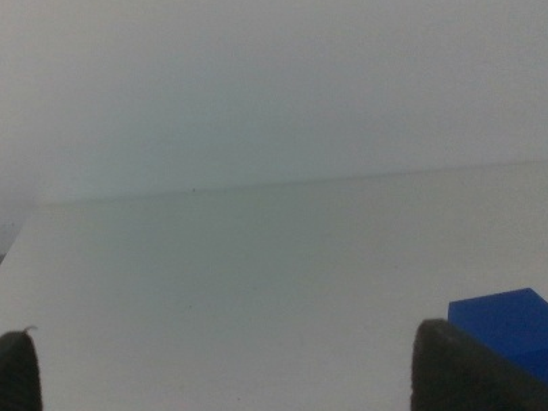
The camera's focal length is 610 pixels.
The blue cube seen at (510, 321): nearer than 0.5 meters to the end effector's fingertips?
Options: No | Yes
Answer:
Yes
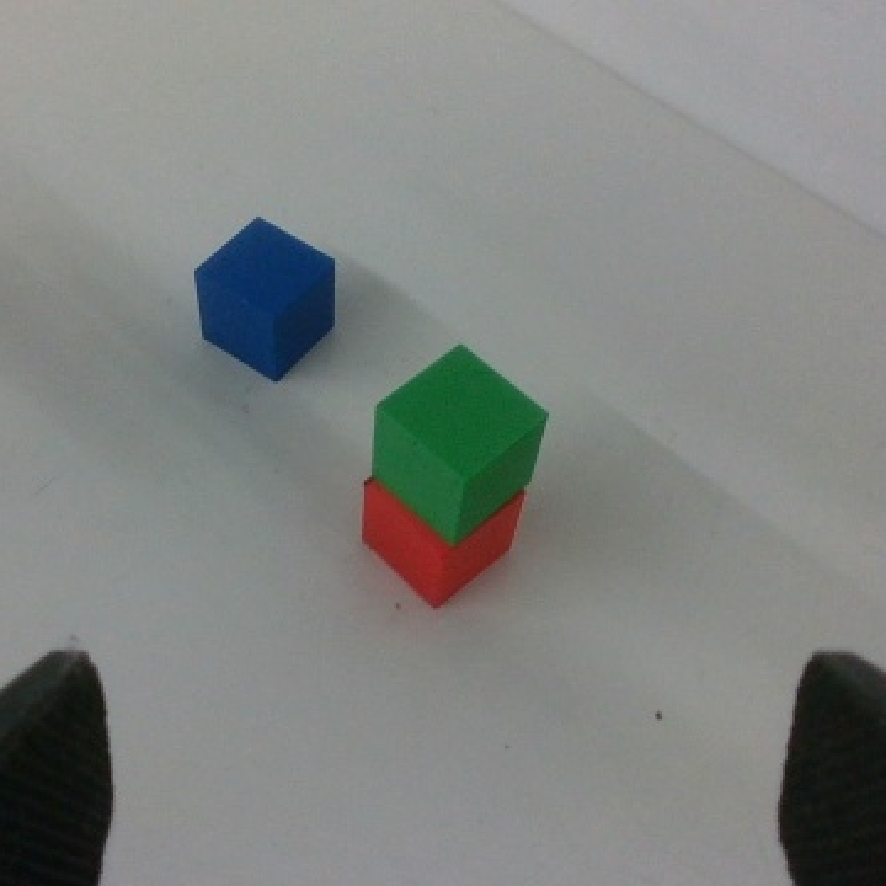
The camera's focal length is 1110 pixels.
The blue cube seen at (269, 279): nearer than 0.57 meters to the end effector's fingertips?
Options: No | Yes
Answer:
Yes
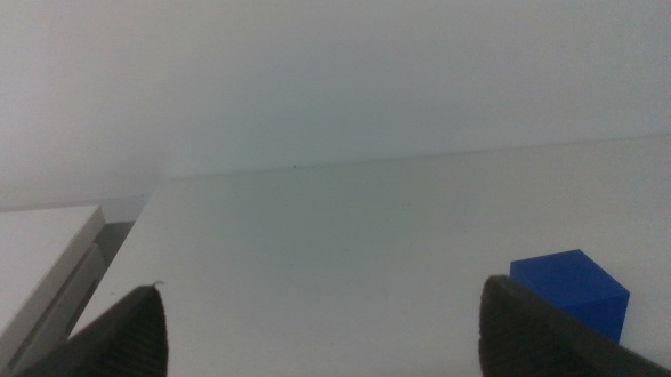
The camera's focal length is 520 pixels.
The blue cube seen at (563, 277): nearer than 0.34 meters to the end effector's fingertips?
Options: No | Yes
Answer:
Yes
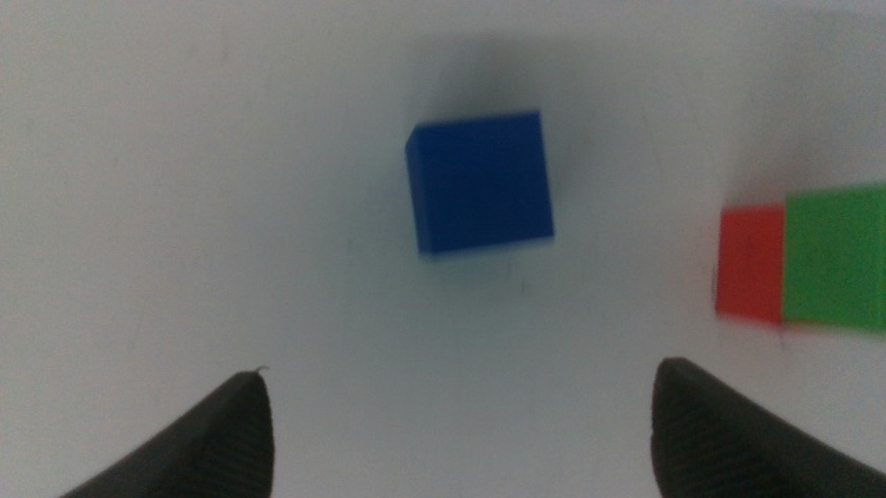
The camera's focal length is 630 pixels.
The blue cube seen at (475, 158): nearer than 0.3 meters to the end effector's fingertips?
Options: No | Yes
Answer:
Yes
